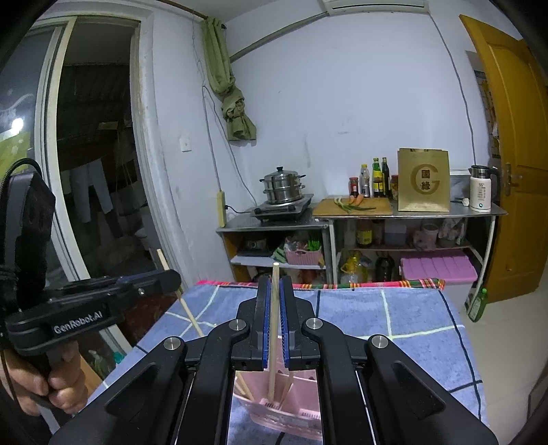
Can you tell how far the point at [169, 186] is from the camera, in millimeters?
1080 mm.
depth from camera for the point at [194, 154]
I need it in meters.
1.210 m.
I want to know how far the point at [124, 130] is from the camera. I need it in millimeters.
2153 mm.
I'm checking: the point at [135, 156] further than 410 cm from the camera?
No.
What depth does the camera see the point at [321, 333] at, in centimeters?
7.2 cm.
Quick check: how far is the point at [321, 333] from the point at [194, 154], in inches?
53.2 in.
